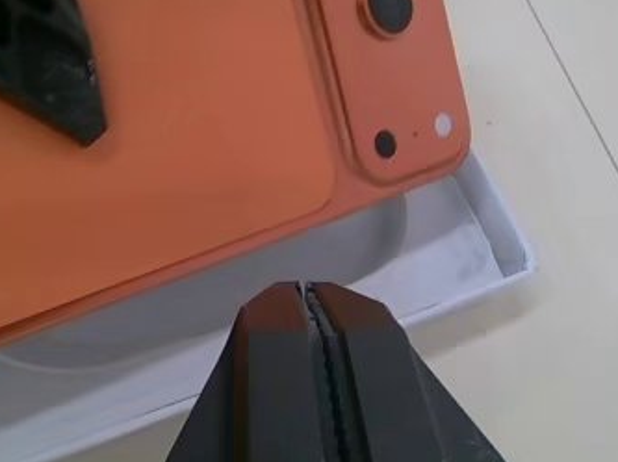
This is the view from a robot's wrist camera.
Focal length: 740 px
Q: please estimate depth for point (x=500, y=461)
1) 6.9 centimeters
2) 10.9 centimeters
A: 1
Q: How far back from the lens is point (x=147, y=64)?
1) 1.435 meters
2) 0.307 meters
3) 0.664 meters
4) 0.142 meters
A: 4
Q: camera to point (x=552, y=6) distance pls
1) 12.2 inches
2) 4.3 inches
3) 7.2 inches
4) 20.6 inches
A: 1
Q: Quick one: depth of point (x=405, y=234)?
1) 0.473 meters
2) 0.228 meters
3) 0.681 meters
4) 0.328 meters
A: 2
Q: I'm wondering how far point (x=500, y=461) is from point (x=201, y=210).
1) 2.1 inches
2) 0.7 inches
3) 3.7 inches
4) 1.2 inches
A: 3
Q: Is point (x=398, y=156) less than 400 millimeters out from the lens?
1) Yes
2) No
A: 1
